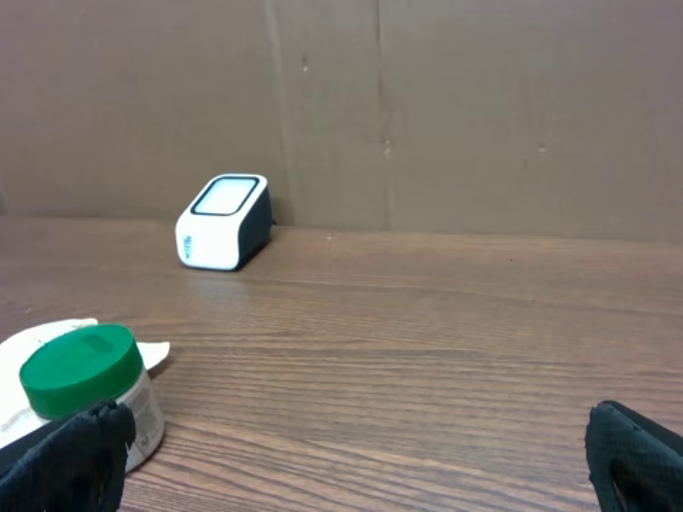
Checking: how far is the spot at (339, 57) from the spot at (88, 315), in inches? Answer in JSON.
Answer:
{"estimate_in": 16.5}
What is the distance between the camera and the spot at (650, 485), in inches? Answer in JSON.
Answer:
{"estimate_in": 2.9}
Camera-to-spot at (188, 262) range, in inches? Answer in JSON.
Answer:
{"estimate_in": 23.3}
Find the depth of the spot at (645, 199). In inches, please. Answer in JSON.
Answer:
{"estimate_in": 20.9}
